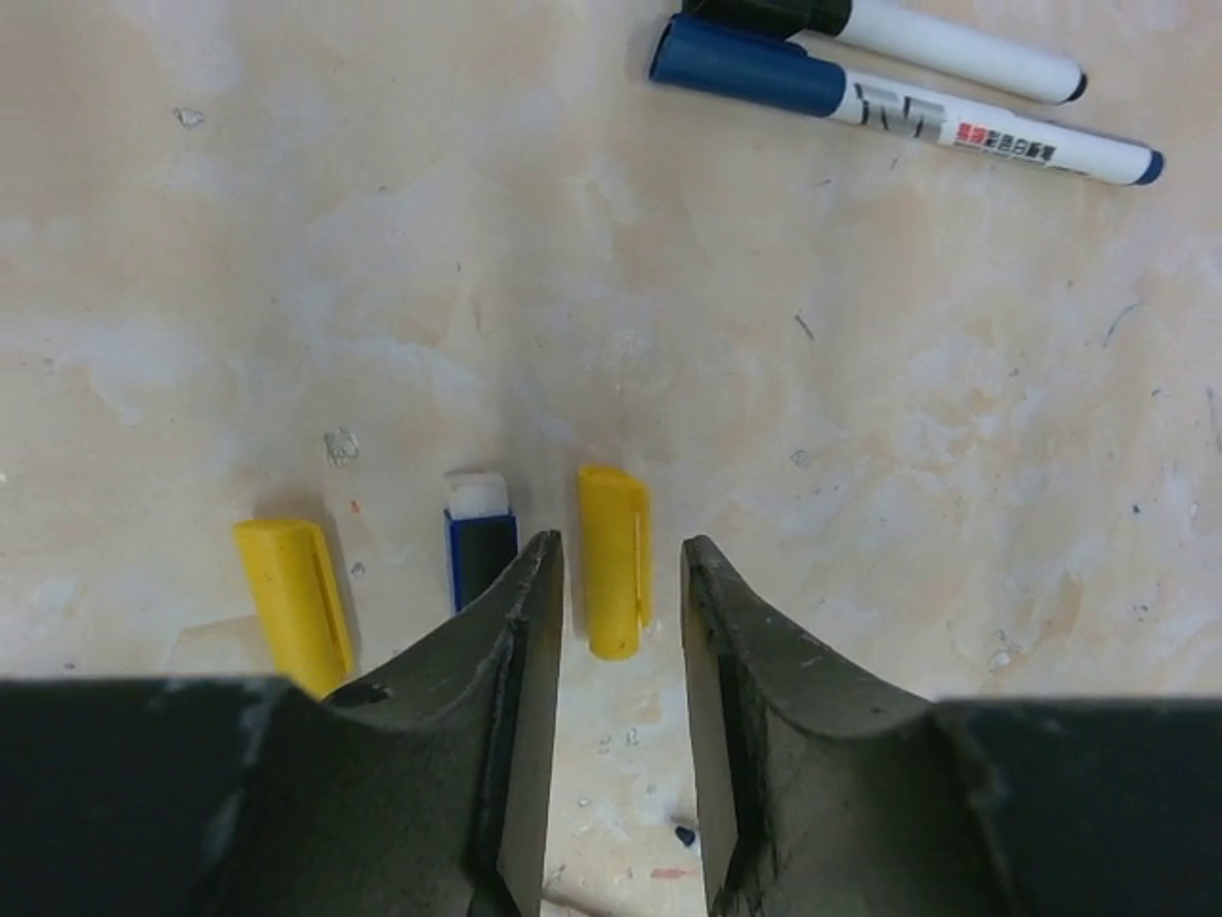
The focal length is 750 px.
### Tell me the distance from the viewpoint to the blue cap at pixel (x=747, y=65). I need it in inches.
5.8 in

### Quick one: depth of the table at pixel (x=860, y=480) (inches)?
7.4 in

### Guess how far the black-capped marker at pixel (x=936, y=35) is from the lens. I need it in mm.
161 mm

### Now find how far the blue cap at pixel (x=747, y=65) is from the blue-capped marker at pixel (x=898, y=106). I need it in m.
0.038 m

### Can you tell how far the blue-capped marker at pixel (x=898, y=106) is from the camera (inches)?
6.3 in

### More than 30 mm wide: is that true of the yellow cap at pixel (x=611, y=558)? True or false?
false

